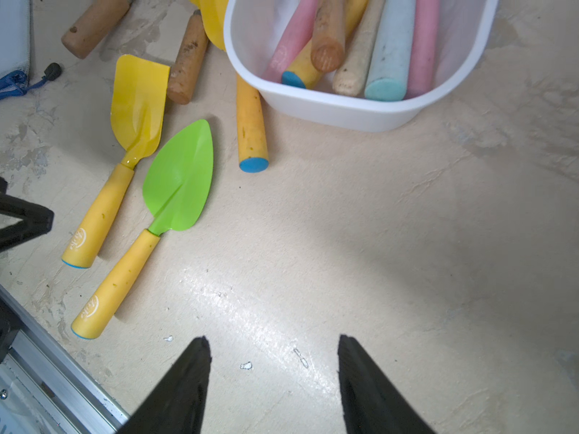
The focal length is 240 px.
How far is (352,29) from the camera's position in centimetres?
20.5

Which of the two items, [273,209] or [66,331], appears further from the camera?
[66,331]

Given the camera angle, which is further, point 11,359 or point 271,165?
point 11,359

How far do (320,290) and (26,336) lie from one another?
33.7cm

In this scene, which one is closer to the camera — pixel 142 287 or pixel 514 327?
pixel 514 327

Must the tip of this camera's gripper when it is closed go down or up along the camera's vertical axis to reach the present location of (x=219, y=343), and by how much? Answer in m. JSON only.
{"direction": "down", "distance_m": 0.059}

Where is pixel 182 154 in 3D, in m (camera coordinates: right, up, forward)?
(-0.103, 0.056, 0.229)

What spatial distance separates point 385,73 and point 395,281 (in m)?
0.144

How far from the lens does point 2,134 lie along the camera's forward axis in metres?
0.285

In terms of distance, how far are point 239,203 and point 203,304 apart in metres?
0.096

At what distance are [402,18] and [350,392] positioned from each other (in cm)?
20.4

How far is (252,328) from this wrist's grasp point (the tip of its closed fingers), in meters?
0.135

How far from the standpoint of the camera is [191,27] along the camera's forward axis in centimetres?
22.6

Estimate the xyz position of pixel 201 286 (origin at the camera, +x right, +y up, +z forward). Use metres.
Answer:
(-0.086, -0.063, 0.230)

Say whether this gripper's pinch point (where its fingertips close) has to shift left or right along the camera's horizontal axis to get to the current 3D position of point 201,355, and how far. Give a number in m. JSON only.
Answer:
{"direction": "left", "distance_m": 0.025}

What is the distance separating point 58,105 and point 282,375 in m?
0.377

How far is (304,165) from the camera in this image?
225 mm

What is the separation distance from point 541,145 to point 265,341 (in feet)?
0.861

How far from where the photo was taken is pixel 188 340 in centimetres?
22.8

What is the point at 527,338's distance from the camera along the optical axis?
0.190 metres

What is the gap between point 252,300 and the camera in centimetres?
22.2

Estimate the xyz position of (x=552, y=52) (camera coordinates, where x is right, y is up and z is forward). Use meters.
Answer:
(0.202, 0.118, 0.203)

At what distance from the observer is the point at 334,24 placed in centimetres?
16.0

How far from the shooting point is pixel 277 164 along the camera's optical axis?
0.228 m

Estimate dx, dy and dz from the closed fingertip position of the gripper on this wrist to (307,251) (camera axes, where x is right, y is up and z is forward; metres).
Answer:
(0.021, 0.021, 0.122)
